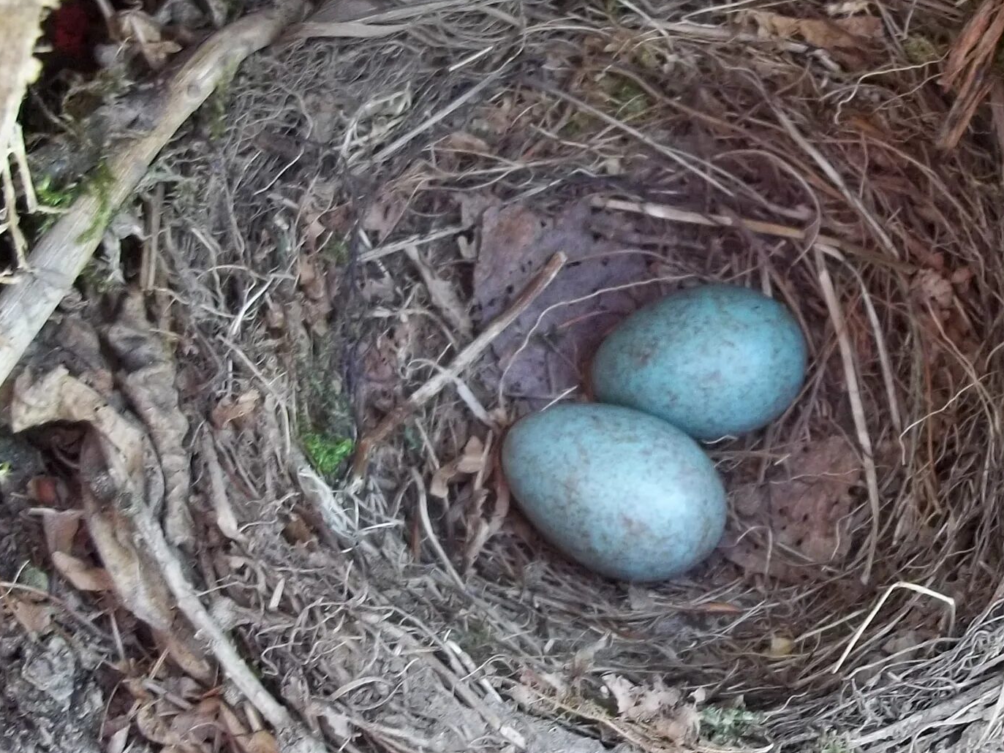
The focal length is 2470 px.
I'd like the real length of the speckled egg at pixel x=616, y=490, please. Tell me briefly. Somewhere around 0.031 m.
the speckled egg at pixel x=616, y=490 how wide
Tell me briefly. Maybe 0.021 m.
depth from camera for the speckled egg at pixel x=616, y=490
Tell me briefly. Maybe 0.322 m.
